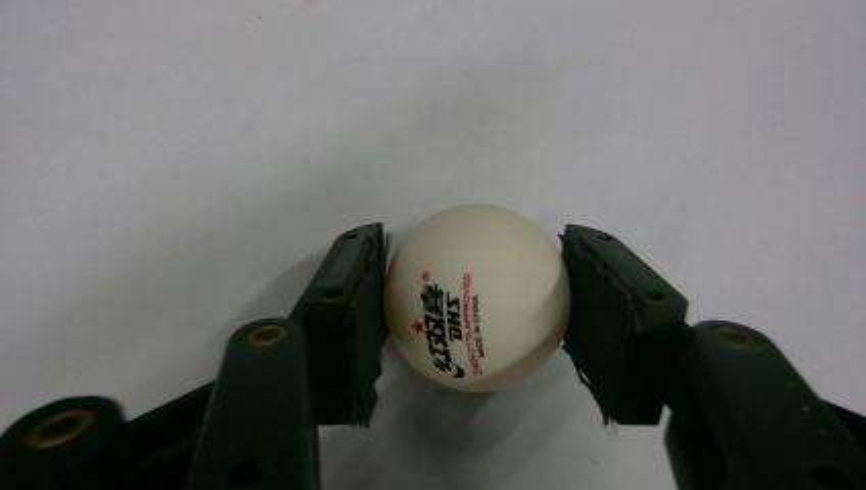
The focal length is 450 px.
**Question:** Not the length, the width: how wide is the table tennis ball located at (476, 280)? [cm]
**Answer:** About 3.4 cm across.

